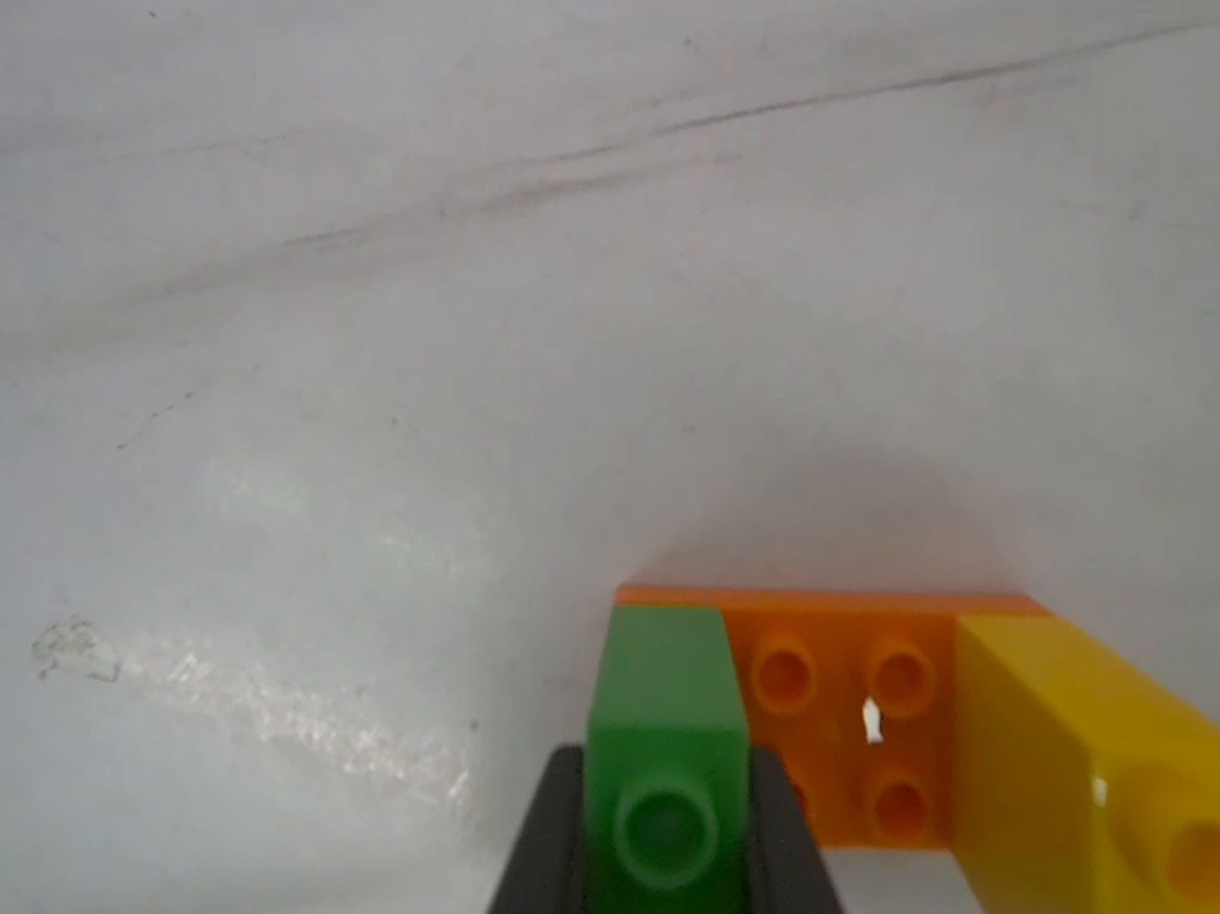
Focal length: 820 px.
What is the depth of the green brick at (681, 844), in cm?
7.2
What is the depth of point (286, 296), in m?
0.121
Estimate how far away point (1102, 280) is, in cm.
12.3
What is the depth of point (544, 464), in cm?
12.1
